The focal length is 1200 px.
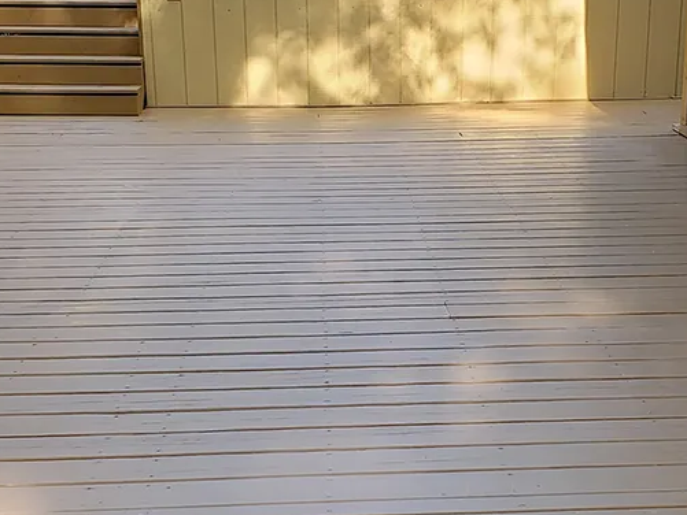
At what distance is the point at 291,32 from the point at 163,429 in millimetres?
4495

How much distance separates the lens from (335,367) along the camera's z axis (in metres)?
3.14

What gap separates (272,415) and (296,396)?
128 mm

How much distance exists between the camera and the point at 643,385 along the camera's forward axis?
118 inches

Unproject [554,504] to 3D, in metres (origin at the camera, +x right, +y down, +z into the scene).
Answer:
(0.42, 0.49, 2.40)

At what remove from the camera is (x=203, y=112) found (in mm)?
6904

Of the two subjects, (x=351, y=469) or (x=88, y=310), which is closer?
(x=351, y=469)

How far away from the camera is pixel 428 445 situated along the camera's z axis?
8.79ft

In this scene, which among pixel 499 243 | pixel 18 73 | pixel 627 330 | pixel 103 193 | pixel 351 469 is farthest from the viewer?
pixel 18 73

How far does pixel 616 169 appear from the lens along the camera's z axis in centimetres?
541

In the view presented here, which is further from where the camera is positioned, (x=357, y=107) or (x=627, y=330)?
(x=357, y=107)

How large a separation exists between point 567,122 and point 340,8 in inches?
58.0

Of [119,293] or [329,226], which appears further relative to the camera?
[329,226]

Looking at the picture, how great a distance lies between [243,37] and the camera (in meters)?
6.96

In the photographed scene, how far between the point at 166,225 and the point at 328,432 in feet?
6.59

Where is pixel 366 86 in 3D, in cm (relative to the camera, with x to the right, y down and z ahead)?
(14, -100, 705)

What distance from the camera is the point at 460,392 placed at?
9.74ft

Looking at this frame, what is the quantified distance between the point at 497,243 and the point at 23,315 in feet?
5.50

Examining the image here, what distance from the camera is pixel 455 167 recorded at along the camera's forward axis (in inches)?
217

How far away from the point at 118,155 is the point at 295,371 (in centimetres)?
300

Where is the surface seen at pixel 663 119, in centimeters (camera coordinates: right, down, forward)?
(174, -75, 654)

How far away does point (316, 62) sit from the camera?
23.0ft

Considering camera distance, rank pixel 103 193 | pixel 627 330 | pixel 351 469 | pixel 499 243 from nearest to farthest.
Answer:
pixel 351 469 → pixel 627 330 → pixel 499 243 → pixel 103 193
